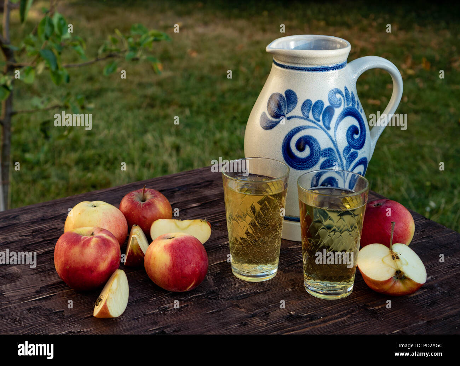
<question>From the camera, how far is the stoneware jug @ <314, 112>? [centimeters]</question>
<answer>Looks like 84.9 centimeters.</answer>
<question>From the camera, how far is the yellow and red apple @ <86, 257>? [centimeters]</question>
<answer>Looks like 78.5 centimeters.</answer>
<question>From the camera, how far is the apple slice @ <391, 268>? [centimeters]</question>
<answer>Looks like 78.1 centimeters.</answer>
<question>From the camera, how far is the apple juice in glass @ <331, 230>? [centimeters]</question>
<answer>Looks like 77.0 centimeters.</answer>
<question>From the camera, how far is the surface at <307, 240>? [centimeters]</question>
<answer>Looks like 78.6 centimeters.</answer>
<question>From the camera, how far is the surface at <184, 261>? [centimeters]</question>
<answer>Looks like 78.6 centimeters.</answer>
